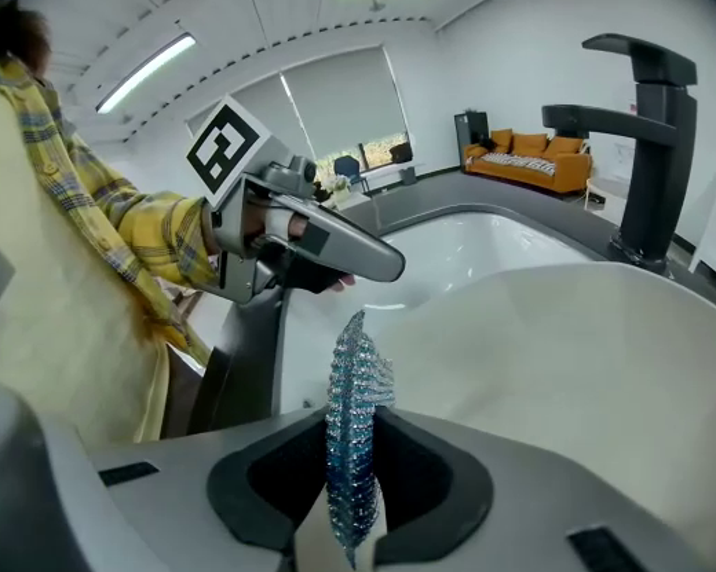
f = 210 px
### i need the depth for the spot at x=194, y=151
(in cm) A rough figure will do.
roughly 13 cm

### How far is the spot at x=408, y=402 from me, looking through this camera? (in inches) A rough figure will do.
roughly 7 in

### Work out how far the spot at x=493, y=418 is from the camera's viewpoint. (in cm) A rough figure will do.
roughly 15 cm

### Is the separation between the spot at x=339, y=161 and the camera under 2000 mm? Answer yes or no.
no

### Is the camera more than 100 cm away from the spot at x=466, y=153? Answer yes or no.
yes

